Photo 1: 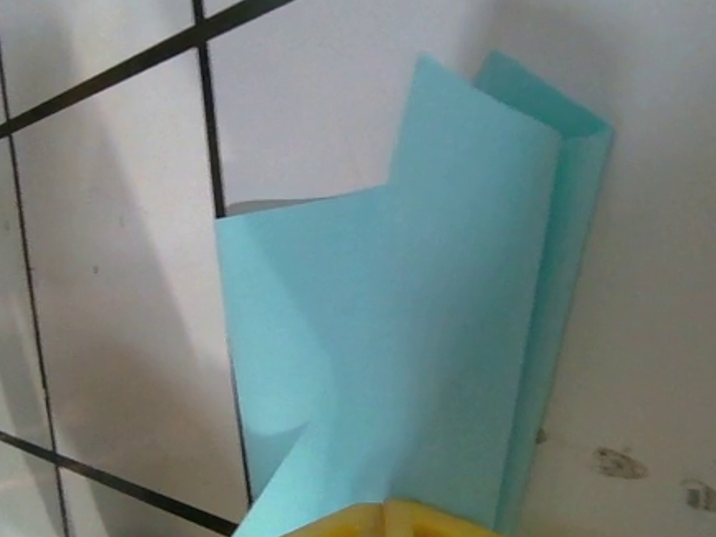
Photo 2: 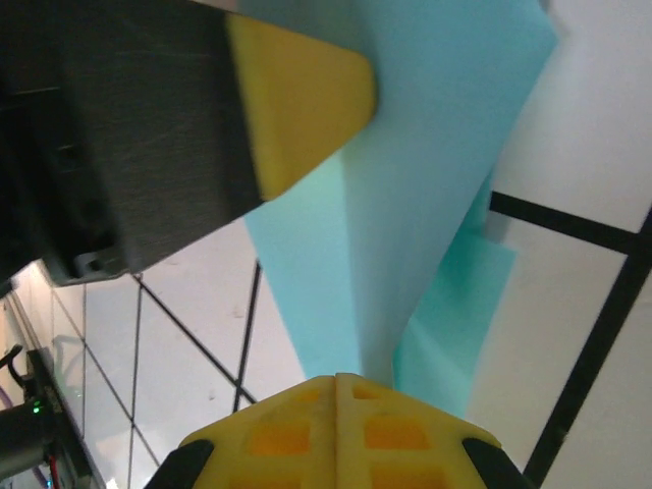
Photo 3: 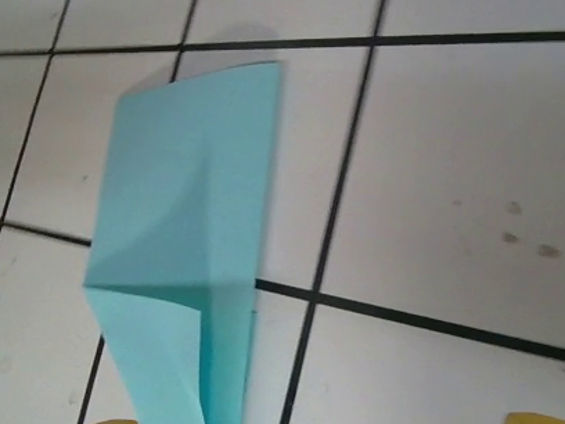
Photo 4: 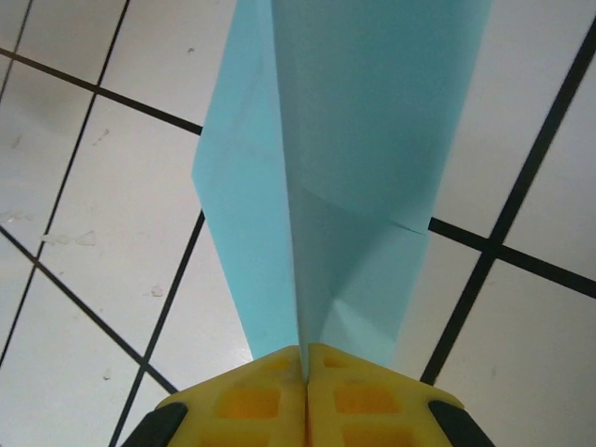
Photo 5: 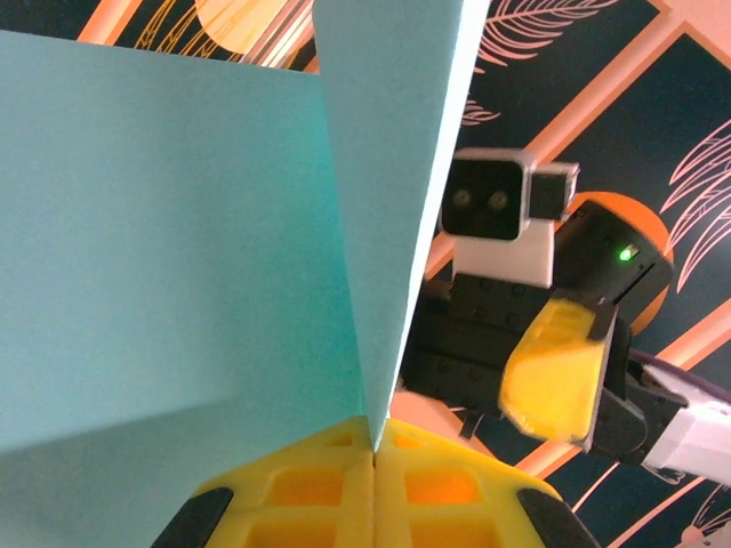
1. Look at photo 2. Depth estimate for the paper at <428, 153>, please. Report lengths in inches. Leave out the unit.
3.6
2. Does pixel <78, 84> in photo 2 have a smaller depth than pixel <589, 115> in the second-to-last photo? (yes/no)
yes
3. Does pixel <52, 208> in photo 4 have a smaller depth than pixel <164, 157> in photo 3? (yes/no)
yes
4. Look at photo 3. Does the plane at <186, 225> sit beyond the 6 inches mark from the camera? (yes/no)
yes
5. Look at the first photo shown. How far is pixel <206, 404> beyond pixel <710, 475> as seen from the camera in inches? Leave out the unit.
2.6
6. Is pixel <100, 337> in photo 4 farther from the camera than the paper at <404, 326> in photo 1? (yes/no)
yes
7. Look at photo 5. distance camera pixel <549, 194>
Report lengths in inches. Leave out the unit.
8.2
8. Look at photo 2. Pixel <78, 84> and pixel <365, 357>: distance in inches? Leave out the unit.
3.5
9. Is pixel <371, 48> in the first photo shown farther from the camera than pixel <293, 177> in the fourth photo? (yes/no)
no
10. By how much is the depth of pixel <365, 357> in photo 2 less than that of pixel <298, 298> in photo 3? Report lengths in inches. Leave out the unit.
3.6
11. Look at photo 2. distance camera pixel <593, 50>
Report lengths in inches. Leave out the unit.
2.7
